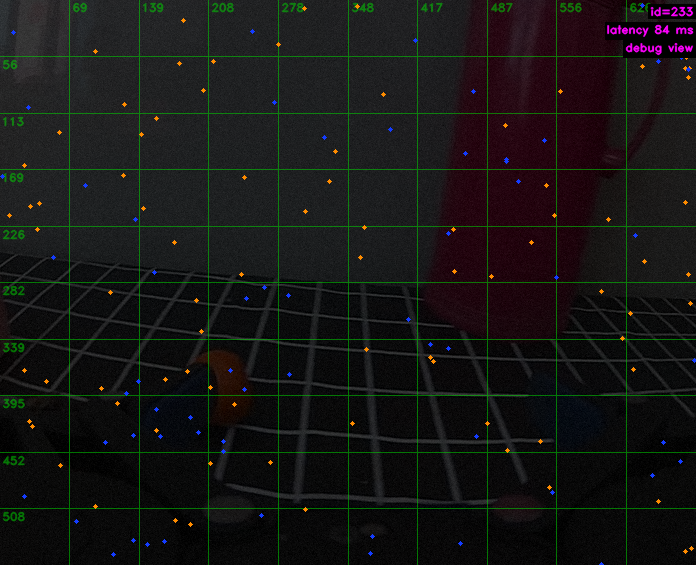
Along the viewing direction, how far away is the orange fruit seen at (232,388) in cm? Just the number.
25.0
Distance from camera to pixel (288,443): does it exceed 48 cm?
No.
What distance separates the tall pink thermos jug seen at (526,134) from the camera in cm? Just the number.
33.9
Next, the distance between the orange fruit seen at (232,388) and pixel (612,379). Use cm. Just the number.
28.1
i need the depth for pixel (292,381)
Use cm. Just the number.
31.3
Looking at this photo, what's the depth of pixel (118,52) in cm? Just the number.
40.3
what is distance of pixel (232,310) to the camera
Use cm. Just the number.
39.1
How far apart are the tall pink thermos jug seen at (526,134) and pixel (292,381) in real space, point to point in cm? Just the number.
24.5
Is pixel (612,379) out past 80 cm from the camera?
No.
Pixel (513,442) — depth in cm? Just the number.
27.2
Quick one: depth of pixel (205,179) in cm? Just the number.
45.5
